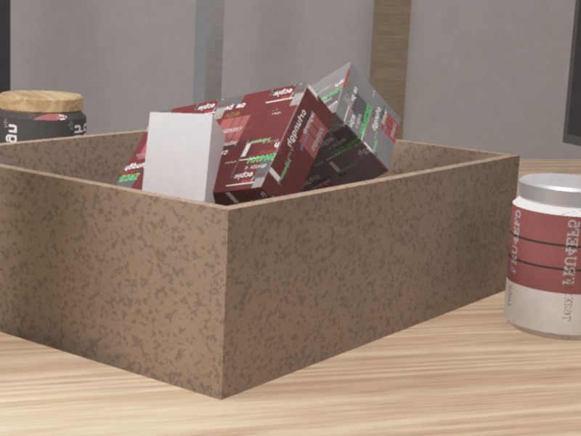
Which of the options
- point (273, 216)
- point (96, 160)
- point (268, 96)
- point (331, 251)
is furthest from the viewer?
point (96, 160)

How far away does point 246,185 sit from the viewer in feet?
2.785

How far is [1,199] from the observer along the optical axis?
32.85 inches

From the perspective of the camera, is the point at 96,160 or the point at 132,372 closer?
the point at 132,372

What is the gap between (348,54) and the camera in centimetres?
373.1

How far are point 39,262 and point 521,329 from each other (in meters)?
0.370

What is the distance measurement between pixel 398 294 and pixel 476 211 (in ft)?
0.421

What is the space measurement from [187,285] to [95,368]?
9.7cm

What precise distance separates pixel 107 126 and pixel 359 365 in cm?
291.4

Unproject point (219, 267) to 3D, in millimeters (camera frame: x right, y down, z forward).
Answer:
(-43, 30, 722)

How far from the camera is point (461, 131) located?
384.6 cm

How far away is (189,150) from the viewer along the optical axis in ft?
2.794

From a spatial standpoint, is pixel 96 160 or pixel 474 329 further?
pixel 96 160

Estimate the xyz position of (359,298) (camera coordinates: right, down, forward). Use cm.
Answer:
(5.0, 5.8, 85.1)

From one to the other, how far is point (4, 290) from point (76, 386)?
0.434 feet

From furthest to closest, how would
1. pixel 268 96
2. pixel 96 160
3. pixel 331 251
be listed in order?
pixel 96 160
pixel 268 96
pixel 331 251

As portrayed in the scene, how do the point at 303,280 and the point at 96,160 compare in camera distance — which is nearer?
the point at 303,280

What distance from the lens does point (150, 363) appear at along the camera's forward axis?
76.7 centimetres

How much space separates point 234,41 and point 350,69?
2.730 meters

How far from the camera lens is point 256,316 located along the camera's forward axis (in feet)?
2.466

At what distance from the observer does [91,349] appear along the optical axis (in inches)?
31.46

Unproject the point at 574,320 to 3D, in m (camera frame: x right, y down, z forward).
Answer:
(0.214, 0.077, 0.894)

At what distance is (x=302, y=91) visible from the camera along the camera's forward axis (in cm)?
88.5
